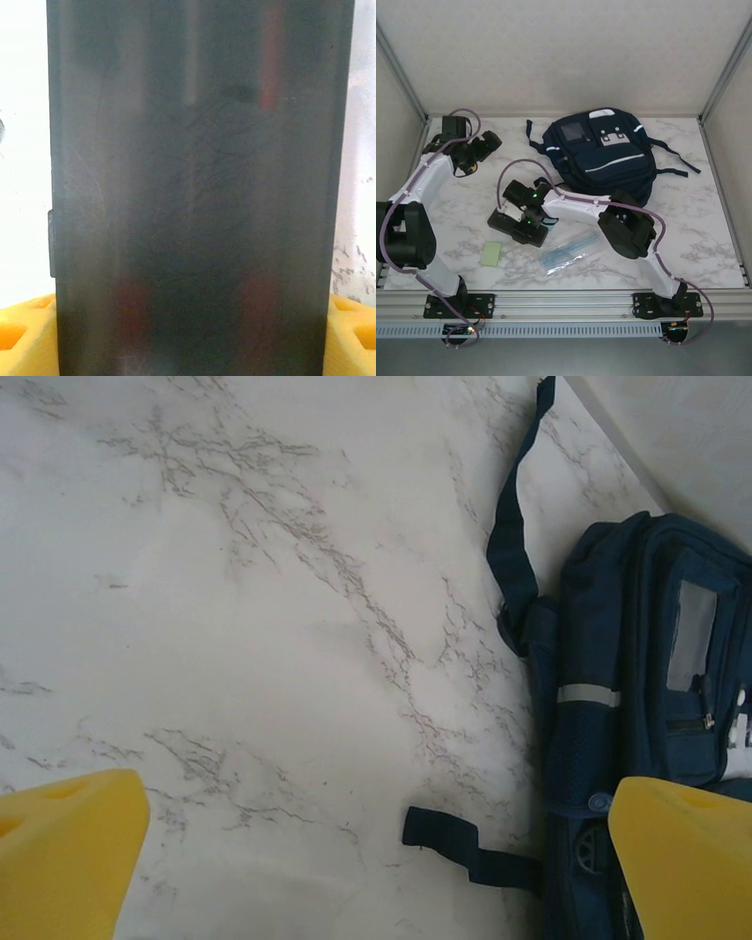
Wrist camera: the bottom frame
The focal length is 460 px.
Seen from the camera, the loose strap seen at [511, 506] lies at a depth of 290 millimeters.
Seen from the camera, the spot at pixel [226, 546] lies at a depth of 215 millimeters.
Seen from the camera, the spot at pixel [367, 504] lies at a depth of 252 millimeters.
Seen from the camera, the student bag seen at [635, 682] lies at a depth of 290 millimeters.
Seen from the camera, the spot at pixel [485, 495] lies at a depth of 297 millimeters.
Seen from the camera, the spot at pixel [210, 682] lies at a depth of 215 millimeters.
